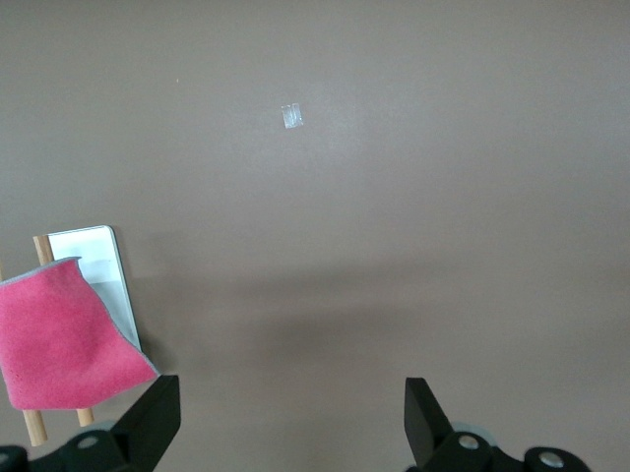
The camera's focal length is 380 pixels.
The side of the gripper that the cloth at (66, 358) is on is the left.
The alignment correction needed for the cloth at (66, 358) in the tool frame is 29.2 centimetres to the left and 10.5 centimetres down.
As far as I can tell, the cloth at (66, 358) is 45.3 centimetres from the camera.
